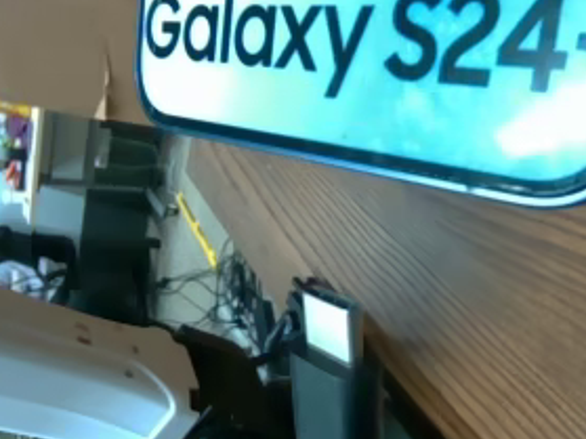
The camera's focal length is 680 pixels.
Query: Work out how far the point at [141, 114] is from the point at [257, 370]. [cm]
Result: 54.1 centimetres
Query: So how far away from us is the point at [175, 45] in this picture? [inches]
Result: 3.7 inches
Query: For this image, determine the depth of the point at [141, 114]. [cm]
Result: 87.7 centimetres
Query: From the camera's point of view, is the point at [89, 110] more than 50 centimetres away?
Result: yes
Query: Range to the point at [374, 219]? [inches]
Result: 20.0 inches
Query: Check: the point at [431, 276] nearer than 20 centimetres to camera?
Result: no
